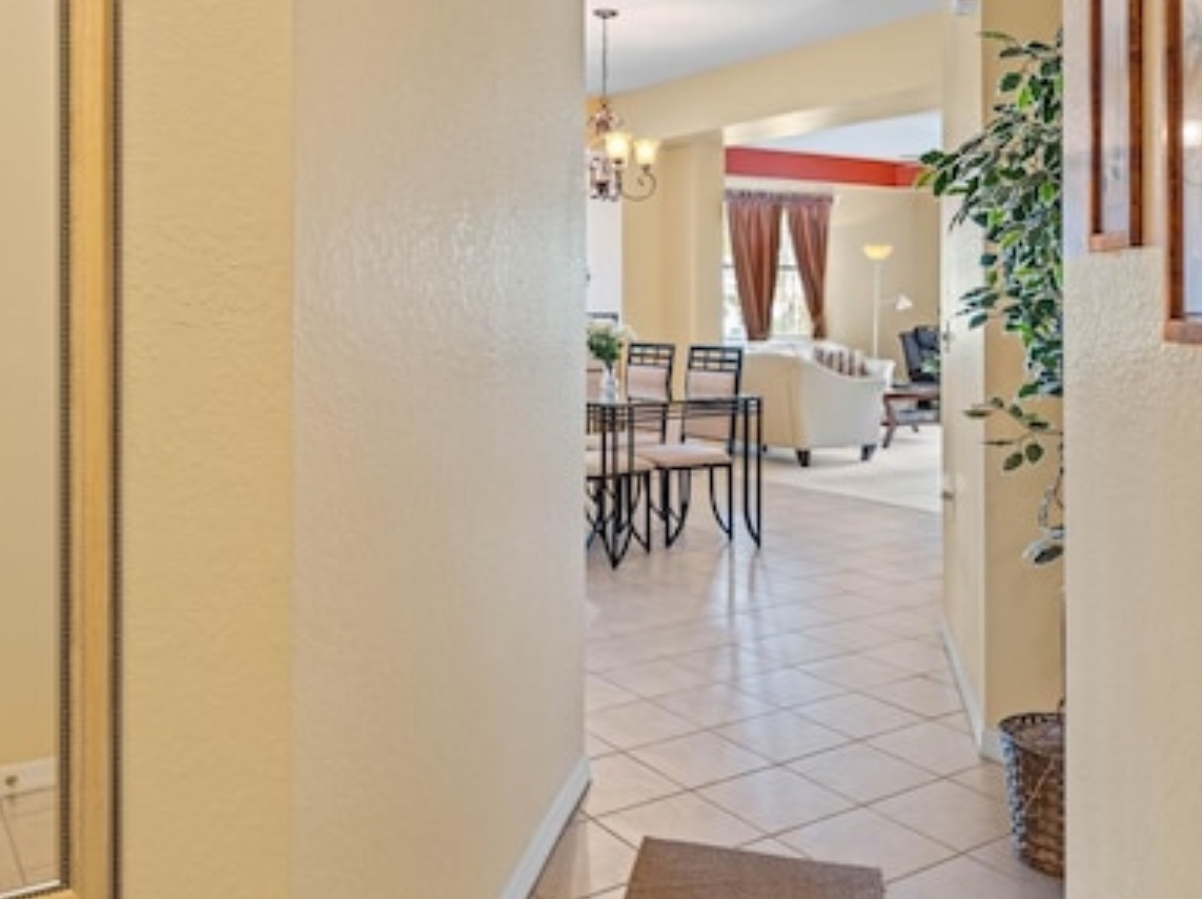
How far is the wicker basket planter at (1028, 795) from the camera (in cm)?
274.6
